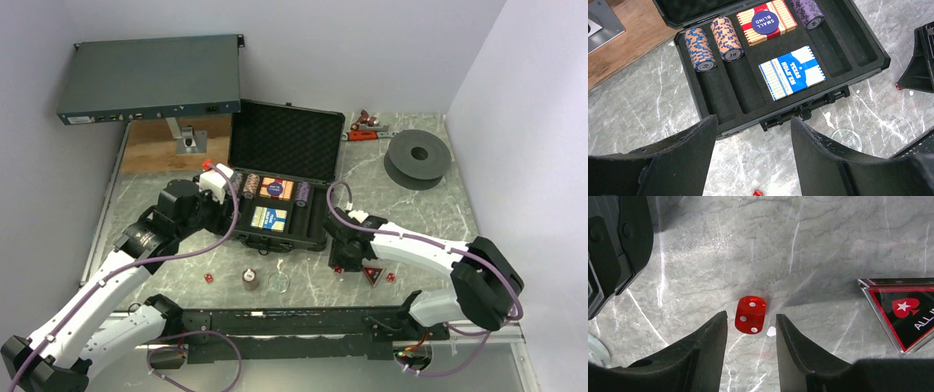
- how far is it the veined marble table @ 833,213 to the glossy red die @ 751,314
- About 72 millimeters
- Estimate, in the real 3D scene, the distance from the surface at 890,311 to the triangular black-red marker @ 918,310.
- About 16 millimeters
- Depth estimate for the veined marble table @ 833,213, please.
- About 124 millimeters
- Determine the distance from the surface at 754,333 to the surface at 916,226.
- About 106 millimeters
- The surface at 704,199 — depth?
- About 126 millimeters
